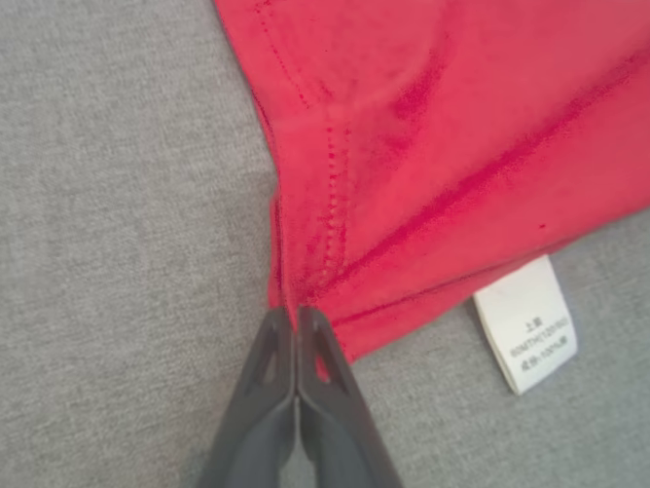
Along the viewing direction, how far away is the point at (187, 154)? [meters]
0.133 m
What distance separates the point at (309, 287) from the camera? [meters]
0.116 m
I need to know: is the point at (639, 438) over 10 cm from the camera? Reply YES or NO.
YES
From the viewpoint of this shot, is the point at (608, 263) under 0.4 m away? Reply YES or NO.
YES
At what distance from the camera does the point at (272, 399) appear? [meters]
0.074 m
